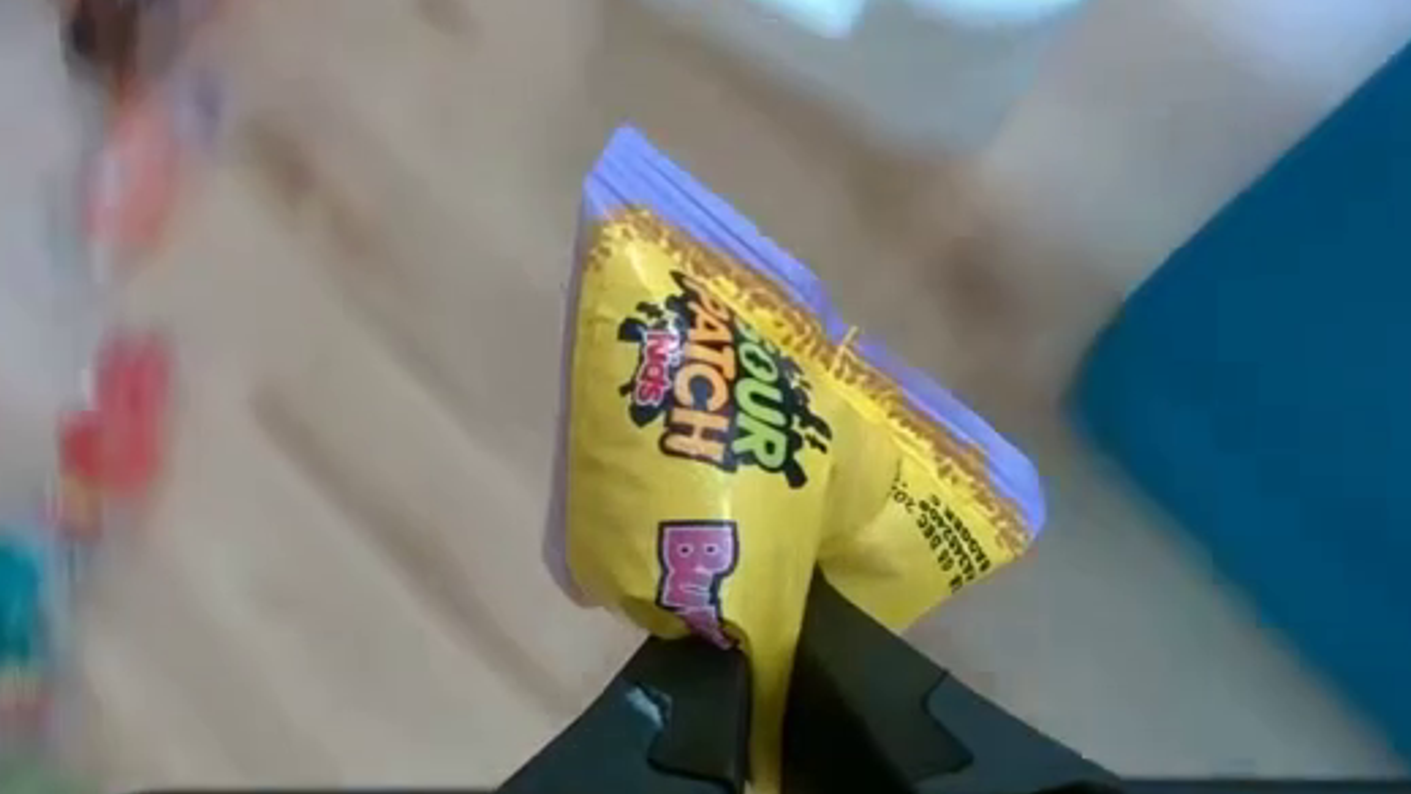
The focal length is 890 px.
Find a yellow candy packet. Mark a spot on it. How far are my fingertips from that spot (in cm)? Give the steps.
Where the fingertips would meet: pixel (775, 612), depth ≈ 10.9 cm
Yellow candy packet: pixel (773, 455), depth ≈ 9.0 cm
Ahead = object depth - fingertip depth = 9.0 - 10.9 = -1.9 cm
Right of the fingertips ≈ -0.2 cm
Down from the fingertips ≈ -1.9 cm
Total distance = √(ahead² + right² + down²) = √((-1.9)² + (-0.2)² + (-1.9)²) = 2.7 cm
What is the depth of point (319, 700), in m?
0.248
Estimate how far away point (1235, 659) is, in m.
0.223
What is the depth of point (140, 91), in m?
0.275
